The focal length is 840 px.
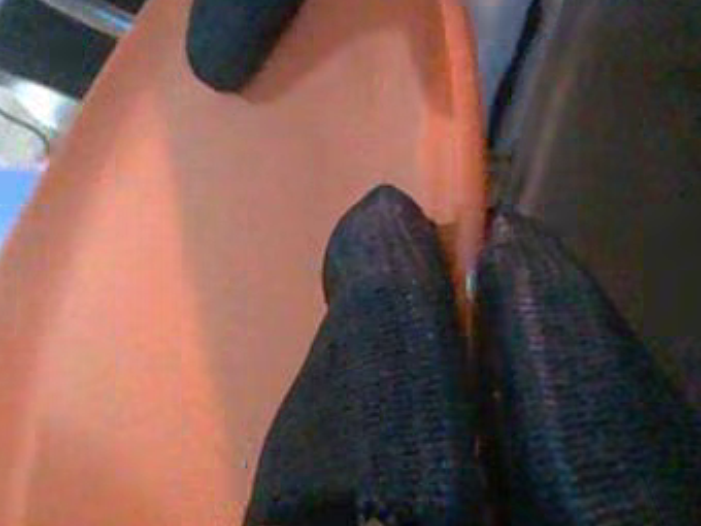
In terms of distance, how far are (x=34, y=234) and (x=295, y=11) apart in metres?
0.143

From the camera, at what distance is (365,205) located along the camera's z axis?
0.095 meters

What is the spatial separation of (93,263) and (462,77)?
0.585 feet

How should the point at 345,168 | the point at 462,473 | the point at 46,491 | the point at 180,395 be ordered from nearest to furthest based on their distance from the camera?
the point at 462,473, the point at 345,168, the point at 180,395, the point at 46,491

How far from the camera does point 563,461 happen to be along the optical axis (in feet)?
0.202

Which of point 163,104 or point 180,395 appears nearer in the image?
point 180,395

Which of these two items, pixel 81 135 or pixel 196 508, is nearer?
pixel 196 508

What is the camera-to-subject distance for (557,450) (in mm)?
62

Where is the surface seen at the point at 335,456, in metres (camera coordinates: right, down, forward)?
(-0.001, 0.014, 0.064)

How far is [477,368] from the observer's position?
3.00 inches

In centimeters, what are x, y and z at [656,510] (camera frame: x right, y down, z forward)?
(2.1, 1.7, 5.8)

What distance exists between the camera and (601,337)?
0.069 meters

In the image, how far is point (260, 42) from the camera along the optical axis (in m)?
0.186

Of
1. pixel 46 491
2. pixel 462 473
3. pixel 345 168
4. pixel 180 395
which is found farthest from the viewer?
pixel 46 491

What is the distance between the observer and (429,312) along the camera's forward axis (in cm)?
7.5

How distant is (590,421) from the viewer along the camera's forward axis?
63 mm

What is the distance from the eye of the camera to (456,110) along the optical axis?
0.319 feet

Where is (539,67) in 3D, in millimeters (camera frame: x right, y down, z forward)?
(116, -120, 500)

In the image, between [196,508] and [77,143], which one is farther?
[77,143]

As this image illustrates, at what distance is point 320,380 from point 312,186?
97mm

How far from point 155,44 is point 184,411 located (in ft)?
0.377

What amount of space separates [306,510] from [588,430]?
2.2 centimetres

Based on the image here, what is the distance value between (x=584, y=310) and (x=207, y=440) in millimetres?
115
